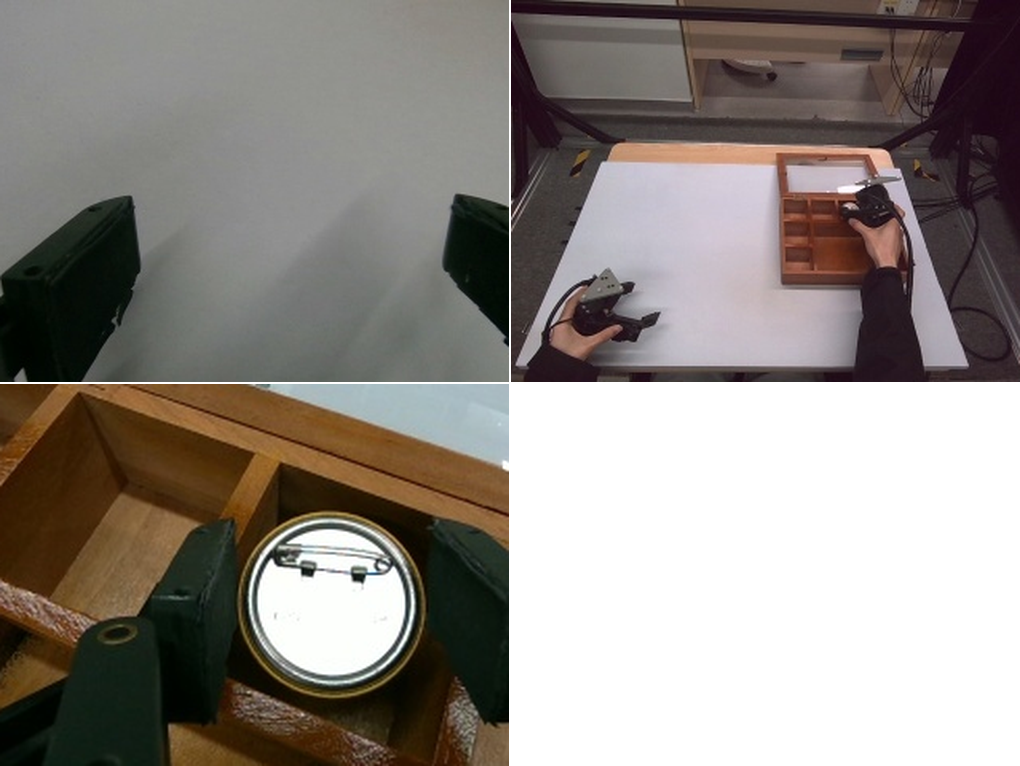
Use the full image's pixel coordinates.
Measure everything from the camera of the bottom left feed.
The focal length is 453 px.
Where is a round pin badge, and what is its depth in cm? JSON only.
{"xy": [331, 604], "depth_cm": 9.1}
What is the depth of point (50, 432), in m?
0.13
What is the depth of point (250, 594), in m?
0.09
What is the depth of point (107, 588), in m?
0.16
